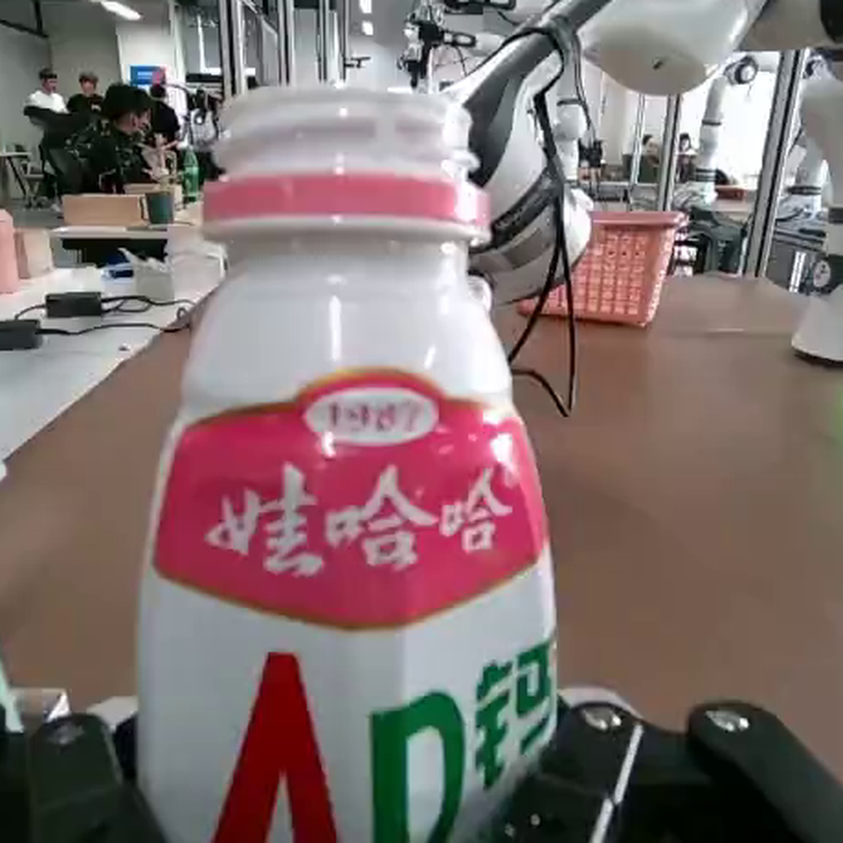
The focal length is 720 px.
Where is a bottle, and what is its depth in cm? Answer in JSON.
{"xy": [348, 608], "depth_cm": 8.0}
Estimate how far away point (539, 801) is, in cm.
8.0
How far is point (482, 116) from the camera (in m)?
0.49
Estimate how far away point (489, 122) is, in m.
0.50
